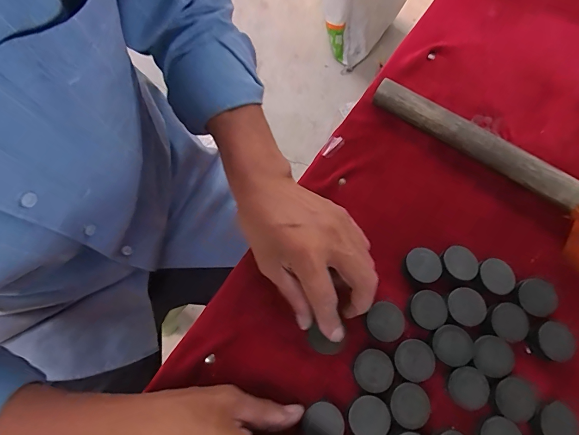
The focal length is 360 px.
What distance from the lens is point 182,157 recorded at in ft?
1.555

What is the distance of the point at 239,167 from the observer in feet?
0.994

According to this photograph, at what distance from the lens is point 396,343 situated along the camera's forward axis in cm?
30.0

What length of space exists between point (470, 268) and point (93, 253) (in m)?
0.349

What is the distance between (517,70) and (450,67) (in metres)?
0.071

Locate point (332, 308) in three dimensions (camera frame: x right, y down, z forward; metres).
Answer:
(0.032, 0.068, 0.272)

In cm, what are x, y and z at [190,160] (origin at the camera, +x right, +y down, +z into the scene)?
(-13.0, -7.4, 47.8)

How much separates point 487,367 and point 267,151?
0.255 meters

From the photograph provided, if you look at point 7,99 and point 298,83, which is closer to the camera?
point 7,99

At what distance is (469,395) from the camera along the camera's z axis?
292 mm

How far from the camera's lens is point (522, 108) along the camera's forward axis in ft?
1.304

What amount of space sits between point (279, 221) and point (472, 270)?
0.183 metres

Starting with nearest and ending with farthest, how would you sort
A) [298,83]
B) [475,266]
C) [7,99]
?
[7,99] → [475,266] → [298,83]

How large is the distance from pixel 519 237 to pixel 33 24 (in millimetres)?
405

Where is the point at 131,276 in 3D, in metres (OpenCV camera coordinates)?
(-0.185, 0.069, 0.428)

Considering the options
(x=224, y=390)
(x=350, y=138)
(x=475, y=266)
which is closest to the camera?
(x=224, y=390)

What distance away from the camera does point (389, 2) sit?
1.244 meters

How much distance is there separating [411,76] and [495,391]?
0.321m

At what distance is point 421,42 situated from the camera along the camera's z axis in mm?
413

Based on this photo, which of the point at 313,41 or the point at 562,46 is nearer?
the point at 562,46

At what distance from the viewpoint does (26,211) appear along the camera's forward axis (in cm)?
26.0

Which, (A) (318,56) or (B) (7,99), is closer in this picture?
(B) (7,99)

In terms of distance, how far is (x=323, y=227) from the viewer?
0.872 ft
